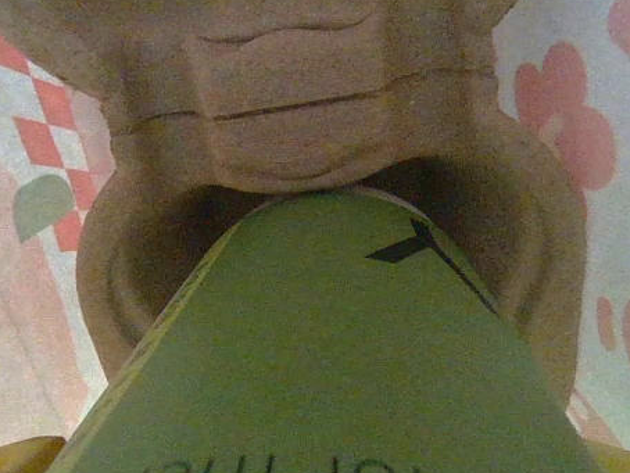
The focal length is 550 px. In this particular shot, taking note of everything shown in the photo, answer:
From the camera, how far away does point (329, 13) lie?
11.3 cm

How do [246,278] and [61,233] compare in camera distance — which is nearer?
[246,278]

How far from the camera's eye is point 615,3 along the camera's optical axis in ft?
0.44

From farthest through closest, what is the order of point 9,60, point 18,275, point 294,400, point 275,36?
point 18,275 > point 9,60 > point 275,36 > point 294,400

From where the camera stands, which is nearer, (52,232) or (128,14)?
(128,14)

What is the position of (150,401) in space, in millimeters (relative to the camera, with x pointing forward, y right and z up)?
(62, -19, -19)

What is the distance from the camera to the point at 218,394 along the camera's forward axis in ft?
0.19

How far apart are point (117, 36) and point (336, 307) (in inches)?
3.18

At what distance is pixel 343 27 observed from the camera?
113mm

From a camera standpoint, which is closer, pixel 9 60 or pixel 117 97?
pixel 117 97

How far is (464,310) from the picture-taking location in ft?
0.26

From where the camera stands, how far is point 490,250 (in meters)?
0.13

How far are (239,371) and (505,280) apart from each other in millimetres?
85

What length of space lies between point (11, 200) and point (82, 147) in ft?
0.09

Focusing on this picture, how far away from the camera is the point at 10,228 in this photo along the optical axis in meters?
0.15

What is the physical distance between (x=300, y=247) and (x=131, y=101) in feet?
0.18

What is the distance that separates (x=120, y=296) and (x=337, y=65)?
74 mm

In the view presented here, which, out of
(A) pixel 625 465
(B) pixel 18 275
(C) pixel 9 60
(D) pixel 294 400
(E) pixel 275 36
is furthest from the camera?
(B) pixel 18 275

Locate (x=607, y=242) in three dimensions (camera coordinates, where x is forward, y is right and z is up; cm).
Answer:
(15.8, 8.3, -0.2)

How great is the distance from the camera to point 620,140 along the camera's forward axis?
0.482ft

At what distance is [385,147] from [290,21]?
0.03m

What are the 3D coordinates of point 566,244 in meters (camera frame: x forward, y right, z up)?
(0.122, 0.055, -0.002)

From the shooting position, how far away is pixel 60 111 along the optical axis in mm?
143
